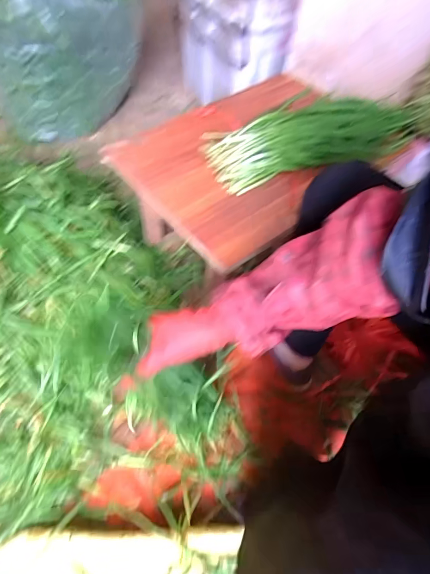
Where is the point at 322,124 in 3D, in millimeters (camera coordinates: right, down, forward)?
(203, -311, 692)

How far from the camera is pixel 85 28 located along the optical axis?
3.118ft

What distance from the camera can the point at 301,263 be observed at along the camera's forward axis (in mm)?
374

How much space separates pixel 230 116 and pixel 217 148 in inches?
8.32

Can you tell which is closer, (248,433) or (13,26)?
(248,433)

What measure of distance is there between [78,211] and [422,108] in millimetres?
753

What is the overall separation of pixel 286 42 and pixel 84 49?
579 mm

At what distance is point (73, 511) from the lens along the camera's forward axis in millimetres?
538

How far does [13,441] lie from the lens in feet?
1.88

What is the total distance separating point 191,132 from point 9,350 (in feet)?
1.89

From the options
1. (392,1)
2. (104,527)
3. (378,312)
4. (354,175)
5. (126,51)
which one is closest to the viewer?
(378,312)

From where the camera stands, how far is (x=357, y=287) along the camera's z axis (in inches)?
13.57

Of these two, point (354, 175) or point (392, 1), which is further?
point (392, 1)

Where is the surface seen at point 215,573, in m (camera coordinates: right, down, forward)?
(-0.001, 0.466, 0.505)

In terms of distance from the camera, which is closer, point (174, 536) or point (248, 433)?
point (174, 536)

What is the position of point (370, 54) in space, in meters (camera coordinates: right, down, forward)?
(0.338, -0.510, 0.810)

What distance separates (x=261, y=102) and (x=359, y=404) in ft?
2.46

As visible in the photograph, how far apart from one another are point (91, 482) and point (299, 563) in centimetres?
46.6

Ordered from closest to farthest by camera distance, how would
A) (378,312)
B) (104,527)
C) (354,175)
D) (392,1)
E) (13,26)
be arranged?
(378,312)
(354,175)
(104,527)
(392,1)
(13,26)

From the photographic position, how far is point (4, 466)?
21.96 inches

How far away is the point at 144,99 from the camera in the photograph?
129.2 cm

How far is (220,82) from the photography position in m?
1.14

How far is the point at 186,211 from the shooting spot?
0.59 meters
